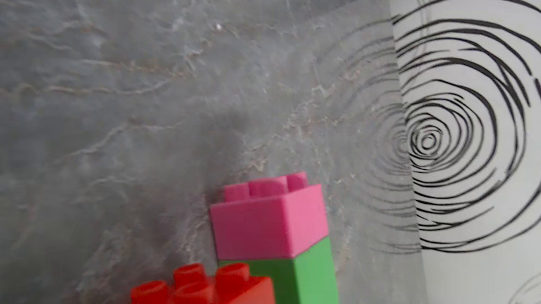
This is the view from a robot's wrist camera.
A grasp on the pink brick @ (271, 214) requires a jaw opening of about 1.0 in.
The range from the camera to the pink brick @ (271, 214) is 4.7 in.
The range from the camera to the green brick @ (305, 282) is 4.8 in.
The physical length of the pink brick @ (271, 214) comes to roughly 1.6 in.
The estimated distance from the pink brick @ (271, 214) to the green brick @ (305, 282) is 0.9 in.
